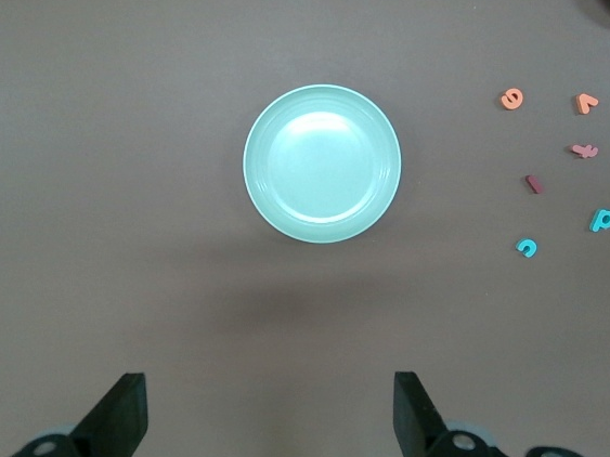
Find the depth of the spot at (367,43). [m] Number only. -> 0.522
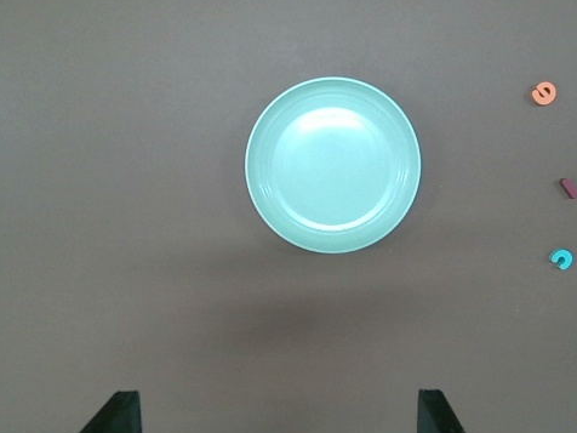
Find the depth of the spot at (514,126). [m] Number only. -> 0.537
